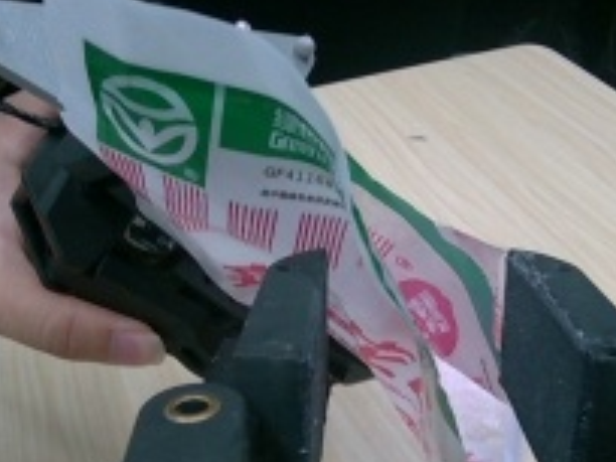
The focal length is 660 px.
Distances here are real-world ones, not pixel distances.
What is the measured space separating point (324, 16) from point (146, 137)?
126.1cm

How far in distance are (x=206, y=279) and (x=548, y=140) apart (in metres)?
0.411

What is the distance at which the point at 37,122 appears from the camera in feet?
0.700

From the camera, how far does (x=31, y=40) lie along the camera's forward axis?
14.3cm

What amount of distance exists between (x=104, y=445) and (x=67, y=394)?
1.61 inches

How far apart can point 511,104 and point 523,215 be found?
160mm

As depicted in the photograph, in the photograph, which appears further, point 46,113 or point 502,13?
point 502,13

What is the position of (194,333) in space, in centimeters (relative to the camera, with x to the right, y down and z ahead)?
(-3.5, 3.2, 20.7)

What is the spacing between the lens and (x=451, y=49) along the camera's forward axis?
1.595 meters

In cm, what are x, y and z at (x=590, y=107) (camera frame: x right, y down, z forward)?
(25.6, -11.2, 58.1)

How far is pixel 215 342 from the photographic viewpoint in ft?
0.692

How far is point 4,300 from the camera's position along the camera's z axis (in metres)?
0.209

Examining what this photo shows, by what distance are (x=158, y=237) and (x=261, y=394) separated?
13.7cm

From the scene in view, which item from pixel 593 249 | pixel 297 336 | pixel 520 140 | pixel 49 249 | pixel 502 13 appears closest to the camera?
pixel 297 336

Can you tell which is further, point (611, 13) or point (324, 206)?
point (611, 13)

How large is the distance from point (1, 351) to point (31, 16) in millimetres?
283

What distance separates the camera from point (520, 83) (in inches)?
24.09

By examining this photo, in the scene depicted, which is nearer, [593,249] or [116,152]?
[116,152]

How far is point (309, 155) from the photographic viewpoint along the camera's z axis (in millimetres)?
124

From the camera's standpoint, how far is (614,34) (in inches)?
58.51

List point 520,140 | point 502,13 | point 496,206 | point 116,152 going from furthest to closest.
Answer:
1. point 502,13
2. point 520,140
3. point 496,206
4. point 116,152

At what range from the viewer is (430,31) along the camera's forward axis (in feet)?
4.972

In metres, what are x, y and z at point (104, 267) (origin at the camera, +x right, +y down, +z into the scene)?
(-0.059, 0.011, 0.197)
